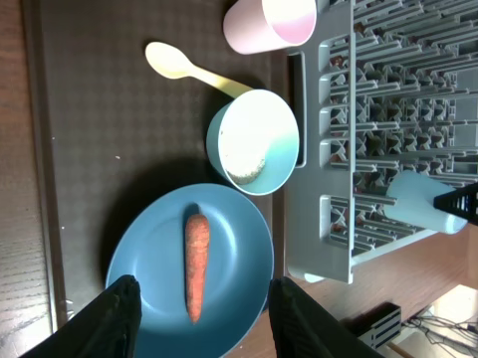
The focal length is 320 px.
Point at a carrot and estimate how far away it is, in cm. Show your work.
Position in the image: (197, 227)
Edge pixels: (197, 214), (197, 320)
Size in pixels = 320 - 214 = 106 px
True size ≈ 12.8 cm
Depth = focal length * true size / size in pixels = 320 * 12.8 / 106 = 38.6 cm
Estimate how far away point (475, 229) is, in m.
0.791
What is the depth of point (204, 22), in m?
0.369
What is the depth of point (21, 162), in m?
0.287
